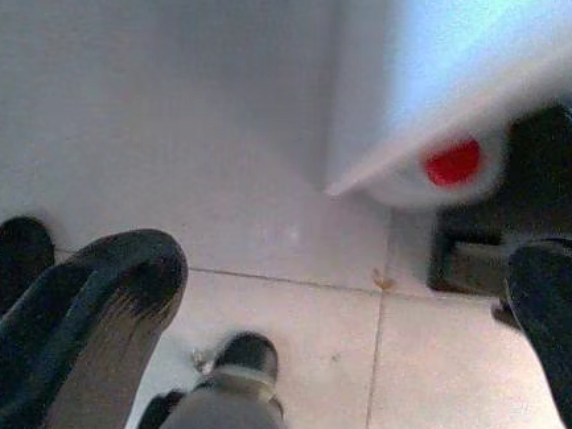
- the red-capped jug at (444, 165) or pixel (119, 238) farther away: The red-capped jug at (444, 165)
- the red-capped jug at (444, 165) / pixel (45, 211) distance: 464 millimeters
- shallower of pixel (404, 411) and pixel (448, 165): Pixel (448, 165)
